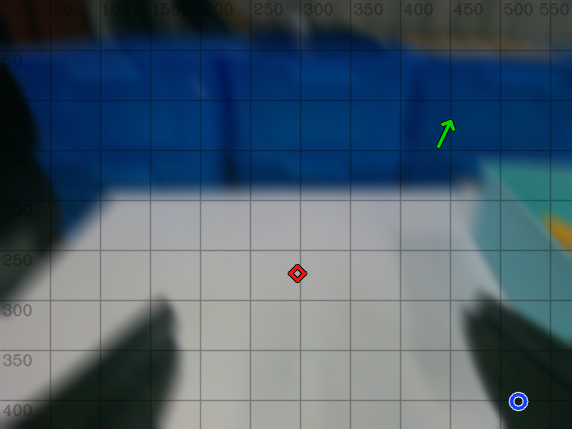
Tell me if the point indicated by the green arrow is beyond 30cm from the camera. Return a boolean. true
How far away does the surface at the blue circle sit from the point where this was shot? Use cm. 8.3cm
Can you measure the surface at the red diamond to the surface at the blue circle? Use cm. 35.2cm
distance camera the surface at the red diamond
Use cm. 43.1cm
